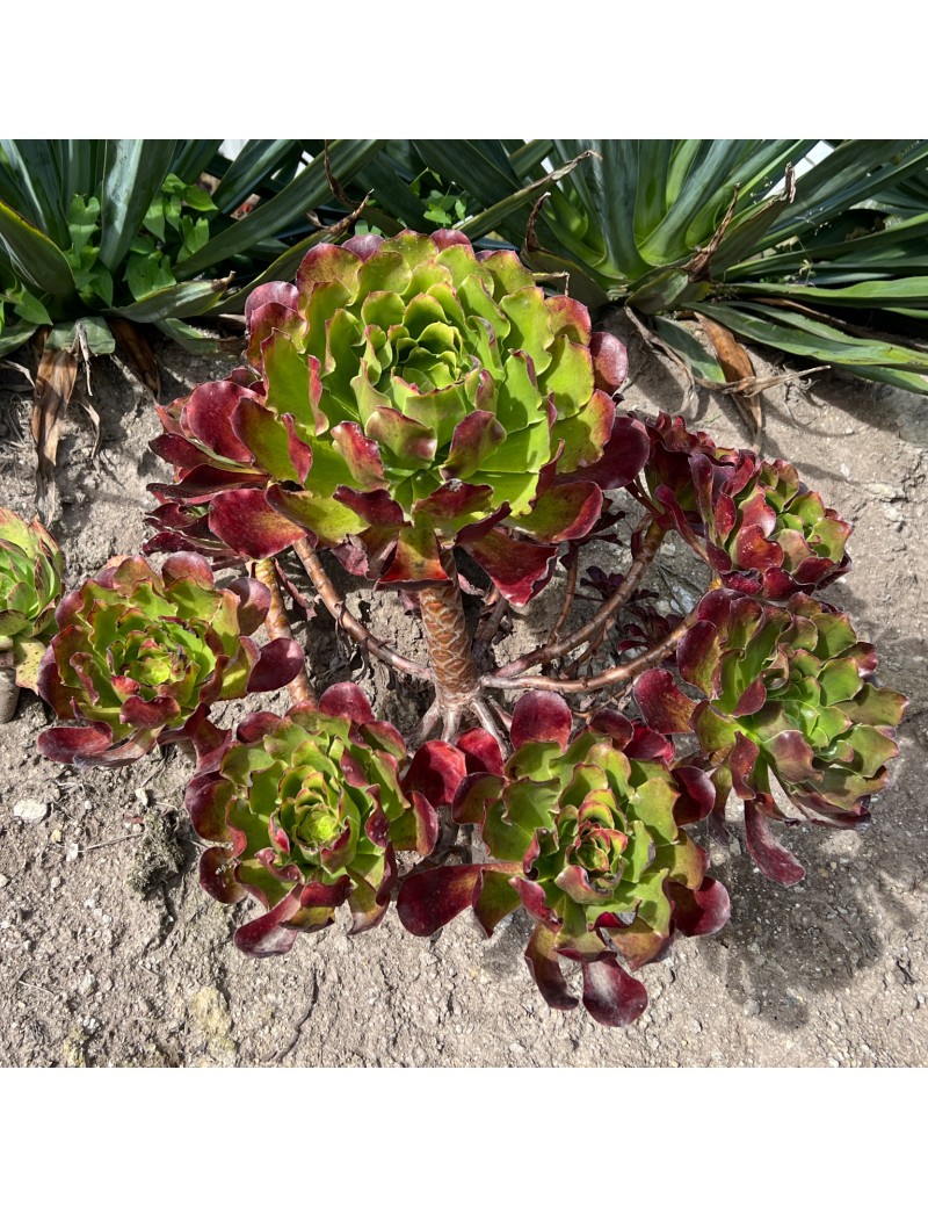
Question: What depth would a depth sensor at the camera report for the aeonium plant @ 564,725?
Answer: 0.602 m.

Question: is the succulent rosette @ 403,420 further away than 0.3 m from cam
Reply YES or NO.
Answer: YES.

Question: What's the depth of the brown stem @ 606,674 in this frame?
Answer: 0.705 m.

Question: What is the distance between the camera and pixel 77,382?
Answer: 0.964 m.

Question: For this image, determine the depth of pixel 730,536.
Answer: 0.643 m.

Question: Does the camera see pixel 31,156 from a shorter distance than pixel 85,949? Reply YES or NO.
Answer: NO.

